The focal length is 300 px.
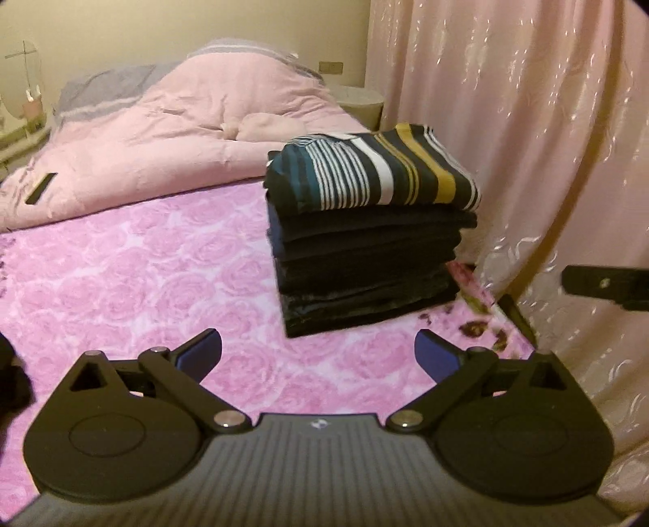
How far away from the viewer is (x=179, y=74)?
39.89 inches

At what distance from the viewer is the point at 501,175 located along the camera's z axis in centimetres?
104.8

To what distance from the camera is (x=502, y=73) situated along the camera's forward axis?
891 mm

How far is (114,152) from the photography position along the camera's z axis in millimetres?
808

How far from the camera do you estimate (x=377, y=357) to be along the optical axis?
497mm

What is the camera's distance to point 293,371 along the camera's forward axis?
482 millimetres

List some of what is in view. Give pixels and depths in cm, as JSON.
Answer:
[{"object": "pink rose-print bed", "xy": [142, 276], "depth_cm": 60.9}]

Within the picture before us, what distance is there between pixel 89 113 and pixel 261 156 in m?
1.22

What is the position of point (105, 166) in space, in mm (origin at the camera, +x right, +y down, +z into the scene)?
(-693, -319, 761)

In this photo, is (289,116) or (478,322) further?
(289,116)

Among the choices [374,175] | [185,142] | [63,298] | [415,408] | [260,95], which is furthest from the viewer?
[260,95]

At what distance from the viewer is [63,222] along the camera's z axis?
28.75 inches

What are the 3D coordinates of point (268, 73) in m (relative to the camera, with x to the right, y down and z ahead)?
(-0.217, -0.811, 1.083)

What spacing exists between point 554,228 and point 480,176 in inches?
17.04

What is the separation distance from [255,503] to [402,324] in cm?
53.5

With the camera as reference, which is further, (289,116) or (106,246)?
(289,116)

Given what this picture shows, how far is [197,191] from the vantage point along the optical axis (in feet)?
2.84

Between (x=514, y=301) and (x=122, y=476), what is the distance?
1.42 m
